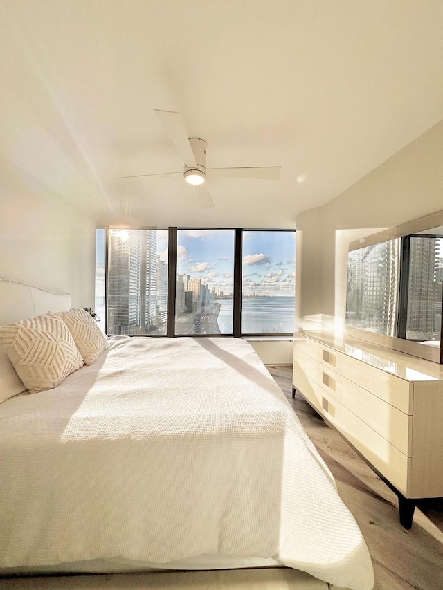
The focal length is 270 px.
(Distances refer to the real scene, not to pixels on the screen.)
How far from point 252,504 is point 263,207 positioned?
318cm

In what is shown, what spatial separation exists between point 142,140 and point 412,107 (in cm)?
175

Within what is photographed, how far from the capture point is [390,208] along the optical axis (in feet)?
7.23

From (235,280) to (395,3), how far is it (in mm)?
3670

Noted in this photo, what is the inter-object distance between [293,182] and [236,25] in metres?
1.71

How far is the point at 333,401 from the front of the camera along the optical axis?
2180 millimetres

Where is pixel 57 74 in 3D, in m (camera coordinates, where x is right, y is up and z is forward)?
(-0.83, 1.12, 1.36)

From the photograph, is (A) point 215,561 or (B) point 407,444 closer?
(A) point 215,561

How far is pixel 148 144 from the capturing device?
201 cm

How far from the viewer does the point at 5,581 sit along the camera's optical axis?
1.06 metres

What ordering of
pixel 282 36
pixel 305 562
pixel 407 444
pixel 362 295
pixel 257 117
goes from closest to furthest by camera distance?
pixel 305 562
pixel 282 36
pixel 407 444
pixel 257 117
pixel 362 295

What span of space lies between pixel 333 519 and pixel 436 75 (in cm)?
209

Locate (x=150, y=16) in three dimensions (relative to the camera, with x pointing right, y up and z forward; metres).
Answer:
(-0.29, 1.14, 1.09)

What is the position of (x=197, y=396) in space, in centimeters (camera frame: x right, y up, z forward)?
(-12, -51, 134)

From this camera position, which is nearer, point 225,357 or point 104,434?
point 104,434

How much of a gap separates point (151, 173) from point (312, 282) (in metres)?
2.38

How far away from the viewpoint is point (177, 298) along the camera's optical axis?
460 centimetres

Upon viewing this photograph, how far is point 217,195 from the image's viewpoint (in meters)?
3.04

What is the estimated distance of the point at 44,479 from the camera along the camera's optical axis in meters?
0.95

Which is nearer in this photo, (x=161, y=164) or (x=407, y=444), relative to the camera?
(x=407, y=444)

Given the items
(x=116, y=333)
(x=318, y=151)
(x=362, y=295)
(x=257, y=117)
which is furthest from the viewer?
(x=116, y=333)

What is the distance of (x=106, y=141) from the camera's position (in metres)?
1.96

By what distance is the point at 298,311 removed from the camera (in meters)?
3.76
